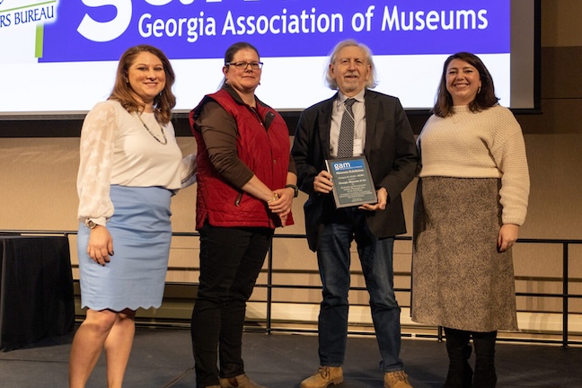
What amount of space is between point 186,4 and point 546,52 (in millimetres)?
2472

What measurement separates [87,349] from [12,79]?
132 inches

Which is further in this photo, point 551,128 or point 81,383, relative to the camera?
point 551,128

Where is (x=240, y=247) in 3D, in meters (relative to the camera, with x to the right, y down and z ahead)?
(-0.18, 0.19, 2.37)

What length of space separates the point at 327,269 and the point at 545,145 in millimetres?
2474

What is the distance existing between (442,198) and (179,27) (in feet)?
8.85

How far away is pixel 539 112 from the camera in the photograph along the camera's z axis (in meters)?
4.21

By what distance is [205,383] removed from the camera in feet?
7.75

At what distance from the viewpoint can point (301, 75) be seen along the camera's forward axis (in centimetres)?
448

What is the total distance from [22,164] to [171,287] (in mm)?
1486

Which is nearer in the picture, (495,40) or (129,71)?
(129,71)

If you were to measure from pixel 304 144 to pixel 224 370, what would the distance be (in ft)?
3.22

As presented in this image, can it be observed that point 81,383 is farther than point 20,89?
No

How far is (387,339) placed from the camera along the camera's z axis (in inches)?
105

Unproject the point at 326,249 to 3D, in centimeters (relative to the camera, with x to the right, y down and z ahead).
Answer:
(14, 23, 272)

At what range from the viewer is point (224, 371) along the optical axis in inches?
102

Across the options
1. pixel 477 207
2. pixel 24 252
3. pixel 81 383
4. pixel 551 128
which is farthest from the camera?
pixel 551 128

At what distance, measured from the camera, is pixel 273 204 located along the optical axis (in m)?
2.37

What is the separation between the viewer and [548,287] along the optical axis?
453 cm

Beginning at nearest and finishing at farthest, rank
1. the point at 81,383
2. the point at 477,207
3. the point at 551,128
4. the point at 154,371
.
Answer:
the point at 81,383, the point at 477,207, the point at 154,371, the point at 551,128

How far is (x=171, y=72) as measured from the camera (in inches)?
91.2

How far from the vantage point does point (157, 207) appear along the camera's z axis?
221 centimetres

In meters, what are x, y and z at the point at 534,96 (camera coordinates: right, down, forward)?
(1.54, -0.62, 4.22)
